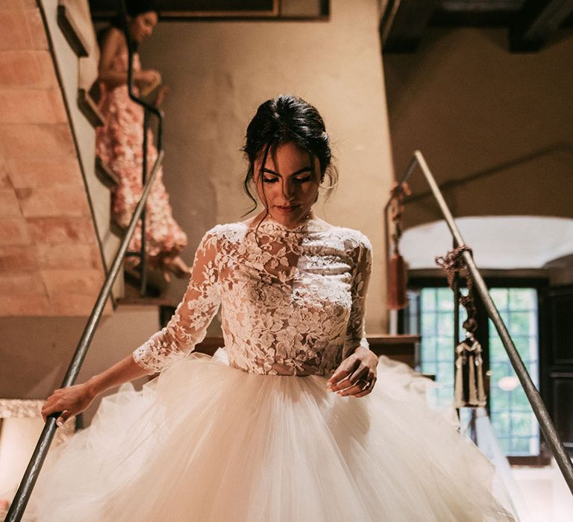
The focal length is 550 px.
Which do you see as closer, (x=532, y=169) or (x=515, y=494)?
(x=515, y=494)

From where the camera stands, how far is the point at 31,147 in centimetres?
245

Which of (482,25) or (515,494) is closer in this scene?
(515,494)

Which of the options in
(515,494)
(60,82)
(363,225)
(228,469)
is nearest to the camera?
(228,469)

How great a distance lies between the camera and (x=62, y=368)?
2783 millimetres

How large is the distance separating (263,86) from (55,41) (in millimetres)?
2199

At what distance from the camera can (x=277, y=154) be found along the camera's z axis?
142 cm

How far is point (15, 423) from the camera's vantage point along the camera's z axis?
2.72 m

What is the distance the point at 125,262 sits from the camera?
3104 millimetres

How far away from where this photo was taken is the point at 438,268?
244 inches

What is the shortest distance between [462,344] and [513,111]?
3.18 meters

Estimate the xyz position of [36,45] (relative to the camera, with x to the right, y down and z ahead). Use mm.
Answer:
(-1014, -875, 2248)

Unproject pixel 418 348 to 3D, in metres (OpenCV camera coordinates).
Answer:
(1.51, 1.00, 6.29)

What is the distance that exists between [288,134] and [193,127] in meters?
2.96

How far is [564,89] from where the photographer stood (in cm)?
447

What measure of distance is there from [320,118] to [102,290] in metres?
1.04

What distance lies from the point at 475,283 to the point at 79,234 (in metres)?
1.83

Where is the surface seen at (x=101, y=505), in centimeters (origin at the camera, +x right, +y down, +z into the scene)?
(-41, 54, 122)

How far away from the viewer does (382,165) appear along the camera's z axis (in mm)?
4246

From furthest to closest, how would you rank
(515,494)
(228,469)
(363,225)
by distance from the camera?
1. (363,225)
2. (515,494)
3. (228,469)

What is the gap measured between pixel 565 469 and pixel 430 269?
16.1 ft

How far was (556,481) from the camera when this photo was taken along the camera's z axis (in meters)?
4.32
